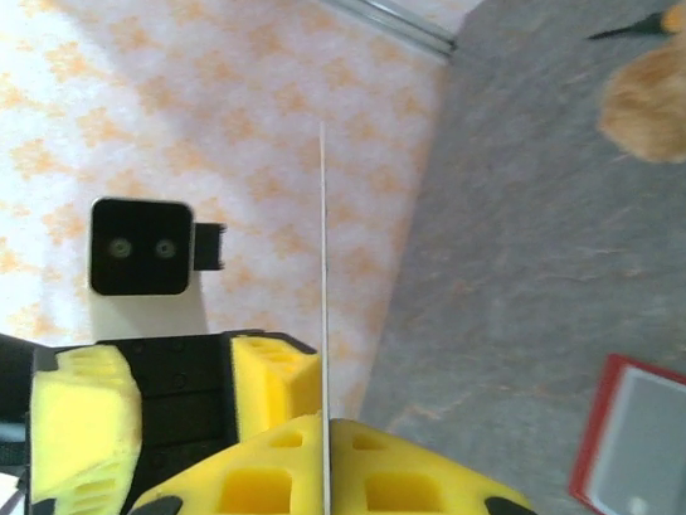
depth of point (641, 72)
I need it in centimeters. 27.1cm.
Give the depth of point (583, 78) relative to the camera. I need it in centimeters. 47.1cm.
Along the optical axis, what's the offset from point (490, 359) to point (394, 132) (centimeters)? 35.0cm.
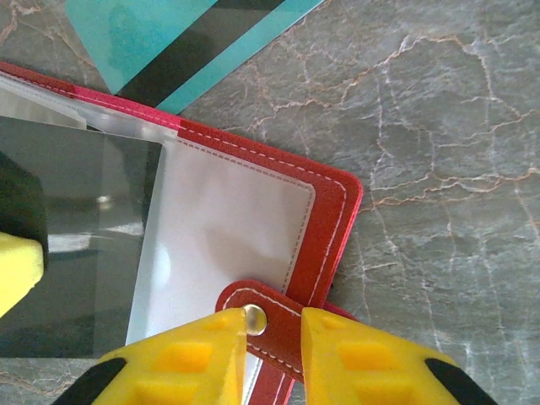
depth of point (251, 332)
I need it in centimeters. 10.1cm.
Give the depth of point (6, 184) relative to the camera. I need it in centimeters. 9.8cm.
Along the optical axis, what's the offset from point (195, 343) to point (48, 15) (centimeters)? 4.5cm.
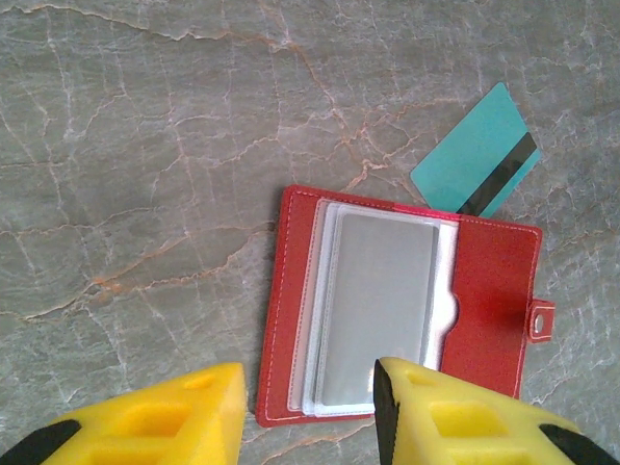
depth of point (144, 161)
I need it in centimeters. 15.5cm.
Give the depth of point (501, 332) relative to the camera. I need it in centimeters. 23.0cm.
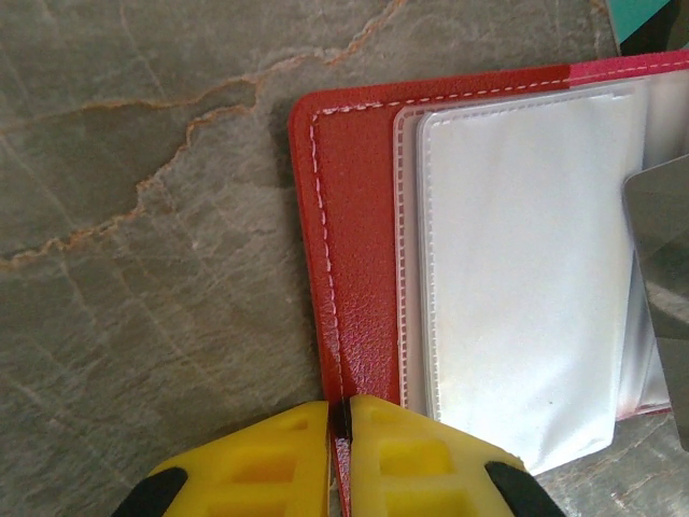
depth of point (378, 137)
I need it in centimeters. 7.5cm.
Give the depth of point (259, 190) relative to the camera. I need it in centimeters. 7.3cm.
